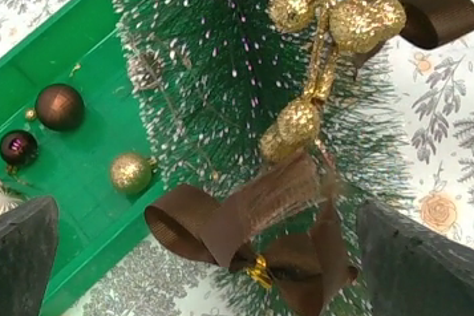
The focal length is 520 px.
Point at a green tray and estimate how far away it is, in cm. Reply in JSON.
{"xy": [109, 136], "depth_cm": 51.8}
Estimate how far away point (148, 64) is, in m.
0.19
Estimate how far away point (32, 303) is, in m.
0.13
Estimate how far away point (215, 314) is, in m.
0.41
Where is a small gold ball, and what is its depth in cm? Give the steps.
Position in the image: (130, 166)
Edge pixels: (110, 173), (152, 173)
Apparent size = 152 - 110 = 42 px
Physical size: about 3.6 cm
Distance from the camera = focal length * physical size / apparent size = 520 * 3.6 / 42 = 44.6 cm
